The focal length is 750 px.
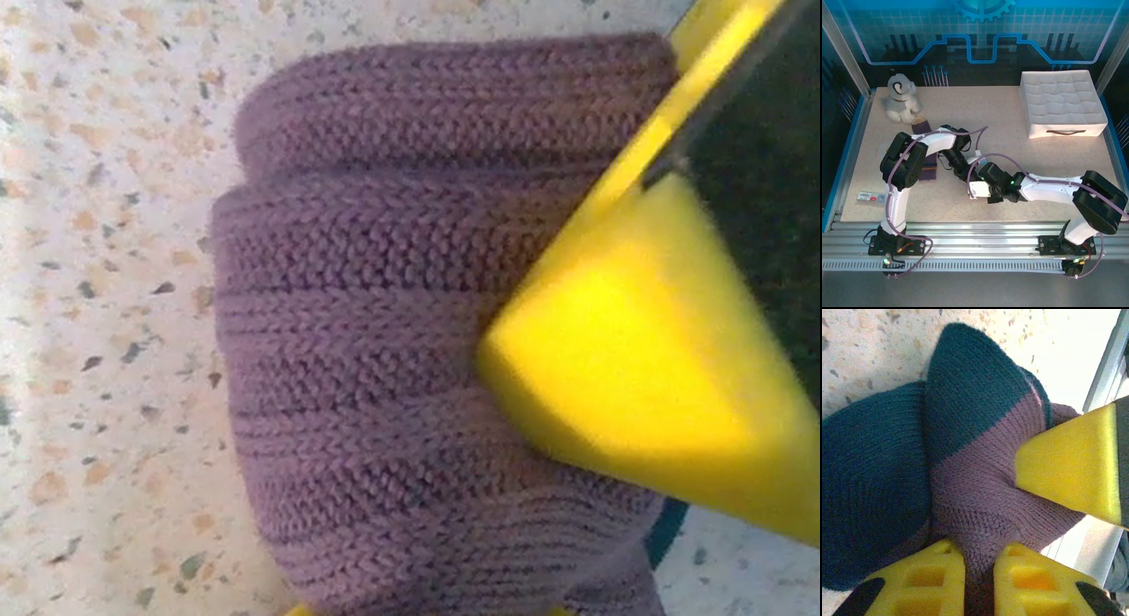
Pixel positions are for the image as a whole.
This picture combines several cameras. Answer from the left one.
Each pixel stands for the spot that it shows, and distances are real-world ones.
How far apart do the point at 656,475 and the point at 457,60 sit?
44mm

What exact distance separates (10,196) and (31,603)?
55mm

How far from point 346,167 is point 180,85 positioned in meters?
0.046

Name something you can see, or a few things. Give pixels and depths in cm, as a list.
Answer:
- tabletop (6, 287): 9.9 cm

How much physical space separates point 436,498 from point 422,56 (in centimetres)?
4.2

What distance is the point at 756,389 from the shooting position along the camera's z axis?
54 millimetres

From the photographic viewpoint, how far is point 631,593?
3.57 inches

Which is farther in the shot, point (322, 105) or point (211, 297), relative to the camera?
point (211, 297)

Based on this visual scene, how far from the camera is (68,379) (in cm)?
10.2

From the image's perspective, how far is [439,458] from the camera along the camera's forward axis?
69 mm

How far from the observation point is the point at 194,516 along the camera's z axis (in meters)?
0.108

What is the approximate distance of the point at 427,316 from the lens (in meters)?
0.071

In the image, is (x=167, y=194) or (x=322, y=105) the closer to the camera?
(x=322, y=105)

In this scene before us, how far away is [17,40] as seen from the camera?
100mm

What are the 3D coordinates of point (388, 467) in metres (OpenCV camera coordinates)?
(-0.002, 0.015, 0.068)

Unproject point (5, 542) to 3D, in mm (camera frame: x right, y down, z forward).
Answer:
(-54, 31, 99)

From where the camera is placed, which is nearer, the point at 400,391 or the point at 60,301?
the point at 400,391

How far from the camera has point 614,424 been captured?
0.068 meters
